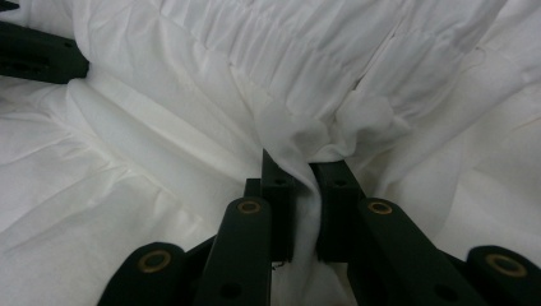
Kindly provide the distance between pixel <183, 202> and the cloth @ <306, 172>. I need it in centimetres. 6.6
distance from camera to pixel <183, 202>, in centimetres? 12.5
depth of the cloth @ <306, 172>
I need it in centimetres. 8.5
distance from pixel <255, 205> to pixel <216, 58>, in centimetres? 7.9
